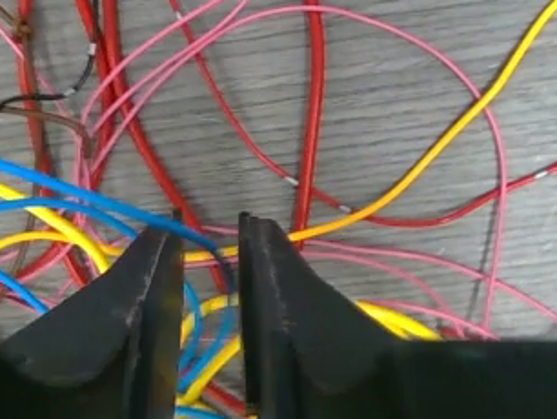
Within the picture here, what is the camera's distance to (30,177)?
0.546ft

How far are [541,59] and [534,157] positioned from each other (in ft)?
0.079

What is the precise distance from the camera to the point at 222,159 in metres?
0.184

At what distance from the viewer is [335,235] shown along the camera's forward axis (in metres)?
0.185

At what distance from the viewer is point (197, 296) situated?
0.613ft

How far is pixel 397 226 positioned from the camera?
0.606 feet

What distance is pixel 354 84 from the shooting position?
18.0cm

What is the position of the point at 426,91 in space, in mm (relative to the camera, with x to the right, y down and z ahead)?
(37, -29, 179)

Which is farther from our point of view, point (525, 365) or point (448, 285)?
point (448, 285)

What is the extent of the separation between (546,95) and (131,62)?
10.4 cm

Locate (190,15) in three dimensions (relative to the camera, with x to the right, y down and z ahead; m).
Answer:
(-0.022, -0.049, 0.176)

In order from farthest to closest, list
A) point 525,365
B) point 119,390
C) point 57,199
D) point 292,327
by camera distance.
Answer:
point 57,199, point 292,327, point 119,390, point 525,365

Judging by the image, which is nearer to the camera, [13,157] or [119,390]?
[119,390]

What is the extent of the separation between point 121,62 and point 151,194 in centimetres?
3.5

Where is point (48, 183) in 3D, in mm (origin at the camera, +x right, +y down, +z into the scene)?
(-55, -6, 167)

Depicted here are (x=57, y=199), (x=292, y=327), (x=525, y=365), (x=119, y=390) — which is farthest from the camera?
(x=57, y=199)

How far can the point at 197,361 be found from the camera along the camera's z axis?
18.1 centimetres

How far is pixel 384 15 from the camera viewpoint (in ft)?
0.580

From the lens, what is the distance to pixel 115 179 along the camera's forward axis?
0.186 m

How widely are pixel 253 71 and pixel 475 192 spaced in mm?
63

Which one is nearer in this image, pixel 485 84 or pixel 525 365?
pixel 525 365

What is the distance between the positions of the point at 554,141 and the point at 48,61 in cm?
13.0
